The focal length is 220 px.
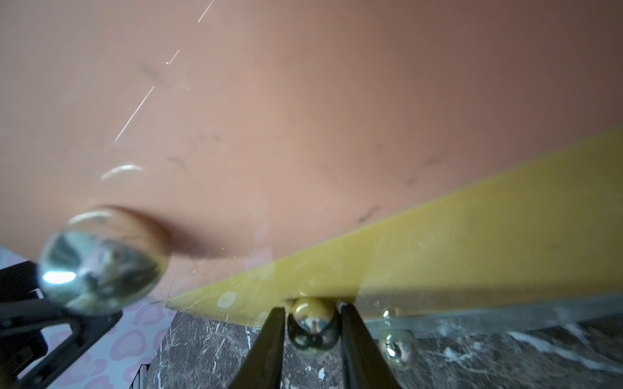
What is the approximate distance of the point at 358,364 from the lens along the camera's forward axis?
0.212 ft

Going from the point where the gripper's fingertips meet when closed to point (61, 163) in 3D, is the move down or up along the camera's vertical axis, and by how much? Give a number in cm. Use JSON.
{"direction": "up", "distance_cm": 5.7}

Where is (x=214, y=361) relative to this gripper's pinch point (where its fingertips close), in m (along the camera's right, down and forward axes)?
(-0.155, 0.205, 0.264)

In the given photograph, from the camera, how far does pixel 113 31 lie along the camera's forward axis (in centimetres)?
3.2

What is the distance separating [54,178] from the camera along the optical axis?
0.047 meters

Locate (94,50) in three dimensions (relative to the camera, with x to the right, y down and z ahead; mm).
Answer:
(-34, -21, 34)

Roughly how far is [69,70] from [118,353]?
0.767 metres

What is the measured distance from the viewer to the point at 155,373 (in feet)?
1.624

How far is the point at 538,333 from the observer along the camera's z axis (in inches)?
5.39

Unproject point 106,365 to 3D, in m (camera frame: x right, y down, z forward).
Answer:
(-0.489, 0.385, 0.527)

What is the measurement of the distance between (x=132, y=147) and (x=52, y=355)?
0.110 meters

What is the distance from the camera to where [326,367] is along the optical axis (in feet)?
0.732

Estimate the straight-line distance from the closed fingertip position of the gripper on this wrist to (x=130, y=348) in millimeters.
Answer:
715

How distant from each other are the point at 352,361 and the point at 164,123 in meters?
0.078

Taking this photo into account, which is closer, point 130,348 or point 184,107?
point 184,107

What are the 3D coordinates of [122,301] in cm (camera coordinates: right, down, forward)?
(-4.3, 2.3, 5.0)

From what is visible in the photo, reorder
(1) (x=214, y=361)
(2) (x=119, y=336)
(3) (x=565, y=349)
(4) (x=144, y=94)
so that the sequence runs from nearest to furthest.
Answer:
(4) (x=144, y=94)
(3) (x=565, y=349)
(1) (x=214, y=361)
(2) (x=119, y=336)

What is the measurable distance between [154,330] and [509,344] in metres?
0.739

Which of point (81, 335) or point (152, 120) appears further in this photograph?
point (81, 335)

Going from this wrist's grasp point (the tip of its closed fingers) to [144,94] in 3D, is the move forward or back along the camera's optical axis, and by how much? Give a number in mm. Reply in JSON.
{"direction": "back", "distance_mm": 58}

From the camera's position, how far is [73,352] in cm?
9.3

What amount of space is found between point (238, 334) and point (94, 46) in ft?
1.295

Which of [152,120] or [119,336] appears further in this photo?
[119,336]

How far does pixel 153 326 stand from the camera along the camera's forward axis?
57.8cm

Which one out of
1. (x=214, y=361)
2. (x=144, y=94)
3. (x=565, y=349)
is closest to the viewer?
(x=144, y=94)

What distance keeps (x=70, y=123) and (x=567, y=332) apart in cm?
23.5

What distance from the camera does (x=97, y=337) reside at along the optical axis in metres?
0.099
